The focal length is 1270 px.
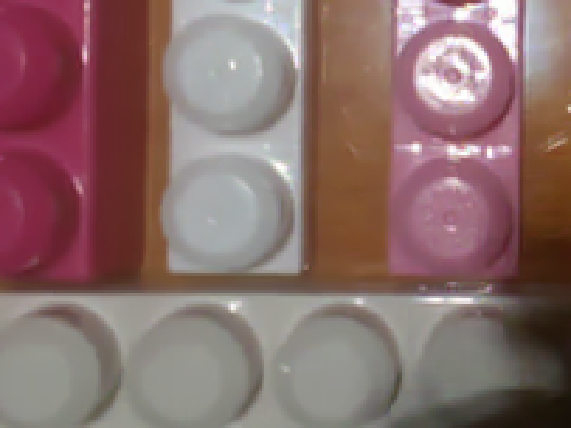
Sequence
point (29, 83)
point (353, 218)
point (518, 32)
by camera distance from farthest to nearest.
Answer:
point (353, 218), point (518, 32), point (29, 83)

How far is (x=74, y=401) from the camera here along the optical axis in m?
0.294

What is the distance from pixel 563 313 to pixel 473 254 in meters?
0.028

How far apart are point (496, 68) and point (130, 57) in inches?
3.42

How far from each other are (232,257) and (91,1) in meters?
0.064

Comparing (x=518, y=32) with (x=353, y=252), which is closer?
(x=518, y=32)

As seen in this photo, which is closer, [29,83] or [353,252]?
[29,83]

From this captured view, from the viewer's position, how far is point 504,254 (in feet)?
0.951

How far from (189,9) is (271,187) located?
0.149 feet

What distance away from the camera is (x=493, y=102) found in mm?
280

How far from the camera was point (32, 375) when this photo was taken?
0.294 m

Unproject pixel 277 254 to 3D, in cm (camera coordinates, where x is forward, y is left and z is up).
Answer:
(30.1, 0.2, -0.9)

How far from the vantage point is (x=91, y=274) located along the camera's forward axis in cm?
29.4

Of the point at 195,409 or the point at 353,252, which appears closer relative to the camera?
the point at 195,409

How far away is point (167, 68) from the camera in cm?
28.7

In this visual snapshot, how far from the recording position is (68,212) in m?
0.286

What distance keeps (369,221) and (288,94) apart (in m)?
0.043

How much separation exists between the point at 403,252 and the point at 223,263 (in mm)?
41

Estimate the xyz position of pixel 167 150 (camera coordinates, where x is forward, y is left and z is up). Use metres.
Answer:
(0.317, 0.028, 0.015)

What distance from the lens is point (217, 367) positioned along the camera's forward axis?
0.288 meters

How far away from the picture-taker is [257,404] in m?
0.304

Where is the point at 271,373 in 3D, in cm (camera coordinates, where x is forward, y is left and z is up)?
(30.1, 0.3, -3.6)

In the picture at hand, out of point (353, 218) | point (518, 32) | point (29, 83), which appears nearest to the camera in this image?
point (29, 83)
